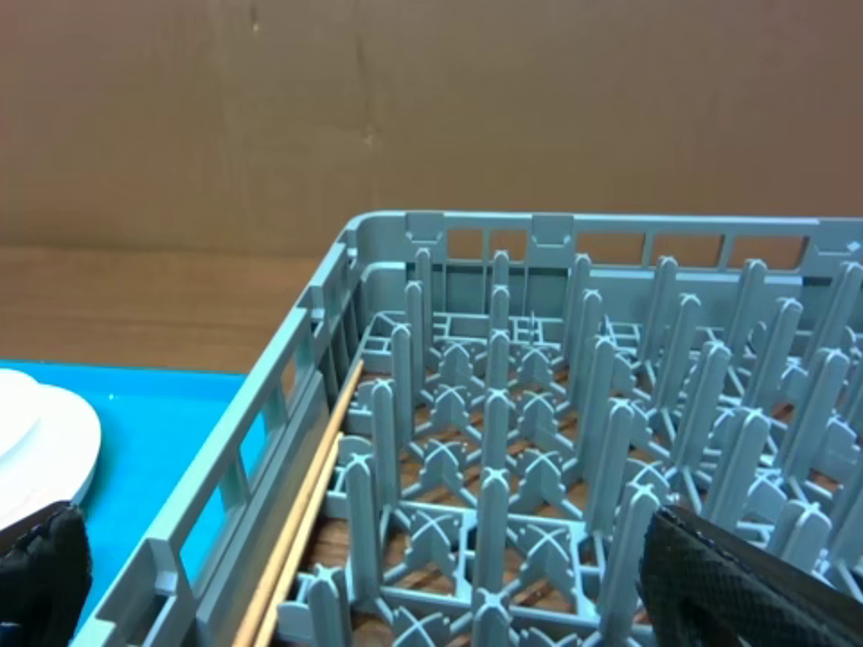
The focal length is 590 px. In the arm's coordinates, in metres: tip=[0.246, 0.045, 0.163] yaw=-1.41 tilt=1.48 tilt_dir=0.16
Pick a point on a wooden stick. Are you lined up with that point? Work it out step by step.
Wooden stick: at (279, 574)
Going straight down, the gripper lands: below the picture
Gap right in the picture ≈ -0.046 m
Gap up in the picture ≈ 0.106 m
Picture right, in the arm's axes = (cos(yaw), sin(yaw)) = (cos(-1.41), sin(-1.41)) = (0.160, -0.987)
Picture up, in the arm's axes = (-sin(yaw), cos(yaw)) = (0.987, 0.160)
Move = gap right × picture right + gap up × picture up = -0.046 × (0.160, -0.987) + 0.106 × (0.987, 0.160) = (0.097, 0.062) m
Goal = tip + move = (0.246, 0.045) + (0.097, 0.062) = (0.343, 0.107) m
Length of the move = √(0.097² + 0.062²) = 0.115 m
Lined up (within 0.02 m)? 0.115 ≥ 0.02, so no
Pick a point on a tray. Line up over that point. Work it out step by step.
Tray: at (159, 407)
Going straight down, the gripper lands: below the picture
Gap right in the picture ≈ -0.156 m
Gap up in the picture ≈ 0.266 m
Picture right, in the arm's axes = (cos(yaw), sin(yaw)) = (cos(-1.41), sin(-1.41)) = (0.160, -0.987)
Picture up, in the arm's axes = (-sin(yaw), cos(yaw)) = (0.987, 0.160)
Move = gap right × picture right + gap up × picture up = -0.156 × (0.160, -0.987) + 0.266 × (0.987, 0.160) = (0.238, 0.197) m
Goal = tip + move = (0.246, 0.045) + (0.238, 0.197) = (0.484, 0.242) m
Length of the move = √(0.238² + 0.197²) = 0.309 m
Already lined up (within 0.02 m)? 0.309 ≥ 0.02, so no
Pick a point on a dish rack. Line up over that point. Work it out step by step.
Dish rack: at (630, 362)
Going straight down, the gripper lands: below the picture
Gap right in the picture ≈ 0.186 m
Gap up in the picture ≈ 0.290 m
Picture right, in the arm's axes = (cos(yaw), sin(yaw)) = (cos(-1.41), sin(-1.41)) = (0.160, -0.987)
Picture up, in the arm's axes = (-sin(yaw), cos(yaw)) = (0.987, 0.160)
Move = gap right × picture right + gap up × picture up = 0.186 × (0.160, -0.987) + 0.290 × (0.987, 0.160) = (0.316, -0.137) m
Goal = tip + move = (0.246, 0.045) + (0.316, -0.137) = (0.562, -0.092) m
Length of the move = √(0.316² + (-0.137)²) = 0.344 m
Already lined up (within 0.02 m)? 0.344 ≥ 0.02, so no
